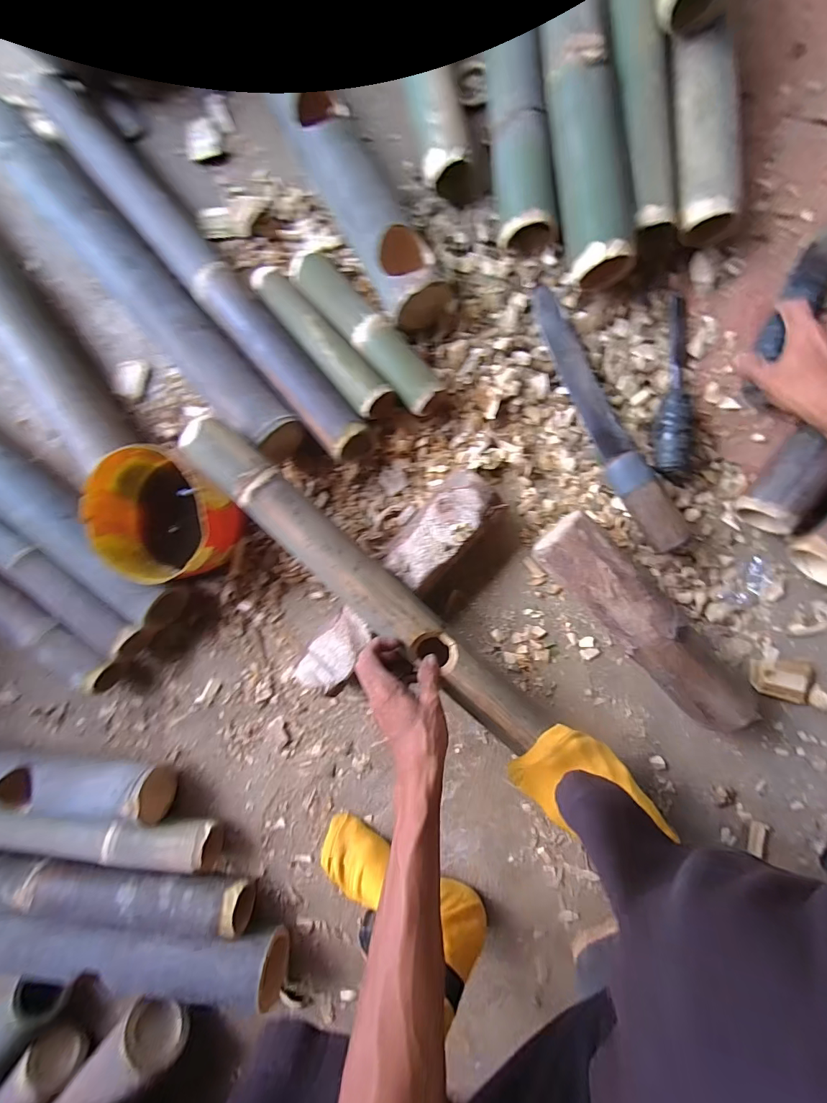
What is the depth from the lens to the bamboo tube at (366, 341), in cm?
48.3
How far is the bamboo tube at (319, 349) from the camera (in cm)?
48.8
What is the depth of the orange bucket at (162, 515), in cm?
50.3
